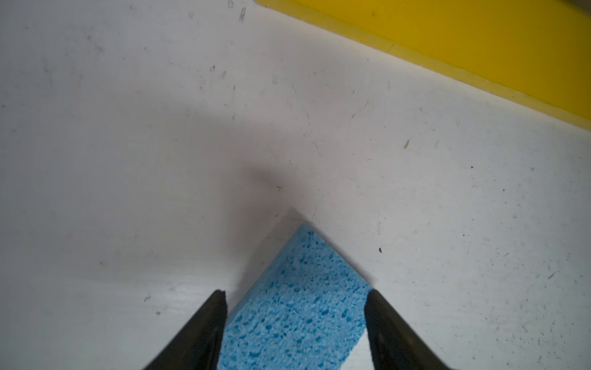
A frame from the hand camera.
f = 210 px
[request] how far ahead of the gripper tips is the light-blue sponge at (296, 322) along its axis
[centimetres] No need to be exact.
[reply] 2 cm
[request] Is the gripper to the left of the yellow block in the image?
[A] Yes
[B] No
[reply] A
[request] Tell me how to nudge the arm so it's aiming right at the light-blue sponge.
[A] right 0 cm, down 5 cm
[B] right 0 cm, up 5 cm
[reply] A
